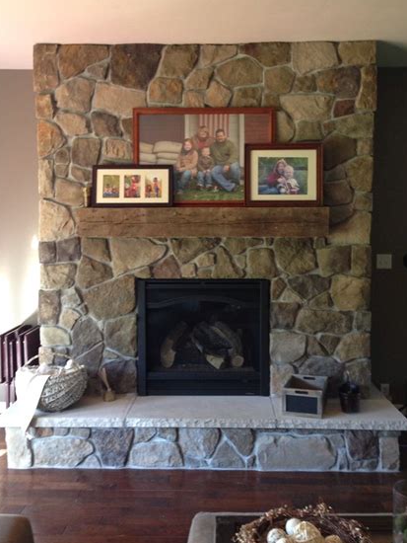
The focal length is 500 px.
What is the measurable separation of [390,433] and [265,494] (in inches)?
30.7

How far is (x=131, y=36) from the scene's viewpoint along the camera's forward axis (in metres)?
2.85

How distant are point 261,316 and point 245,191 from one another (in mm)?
775

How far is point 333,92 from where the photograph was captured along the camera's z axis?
2940 millimetres

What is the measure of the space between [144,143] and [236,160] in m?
0.56

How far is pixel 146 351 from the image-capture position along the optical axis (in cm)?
313

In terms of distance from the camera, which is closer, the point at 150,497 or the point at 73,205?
the point at 150,497

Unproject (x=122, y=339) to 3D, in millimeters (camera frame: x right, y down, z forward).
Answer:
(-501, 418, 3105)

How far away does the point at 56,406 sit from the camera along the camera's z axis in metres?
2.82

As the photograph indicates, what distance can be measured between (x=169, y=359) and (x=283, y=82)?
1859 mm

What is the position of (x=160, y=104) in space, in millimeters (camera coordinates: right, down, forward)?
(-262, -1010, 2991)

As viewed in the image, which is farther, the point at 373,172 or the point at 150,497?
the point at 373,172

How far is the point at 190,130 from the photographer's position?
9.84 feet

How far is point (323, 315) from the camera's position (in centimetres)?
303

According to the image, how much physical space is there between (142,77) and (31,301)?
1.76m

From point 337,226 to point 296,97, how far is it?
32.1 inches

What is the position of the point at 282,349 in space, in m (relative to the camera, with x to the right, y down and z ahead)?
(0.48, 0.48, 3.05)

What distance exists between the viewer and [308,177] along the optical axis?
2.92m

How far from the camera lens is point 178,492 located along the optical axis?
8.38 feet

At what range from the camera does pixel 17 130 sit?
11.6ft
